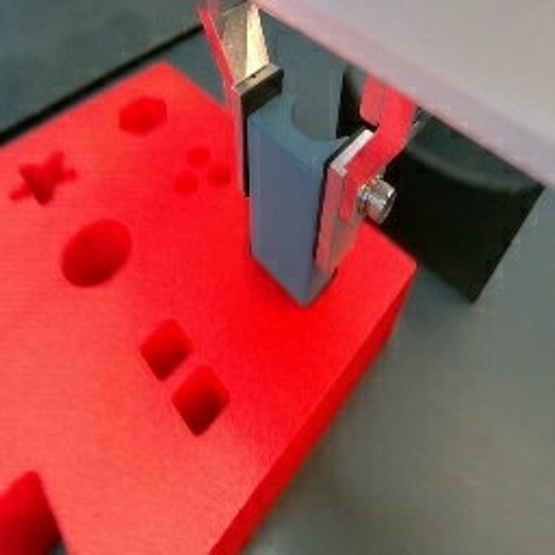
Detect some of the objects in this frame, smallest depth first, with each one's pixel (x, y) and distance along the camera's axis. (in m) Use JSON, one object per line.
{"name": "red shape sorting board", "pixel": [159, 389], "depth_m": 0.137}
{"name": "black plastic part", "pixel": [460, 207], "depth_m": 0.190}

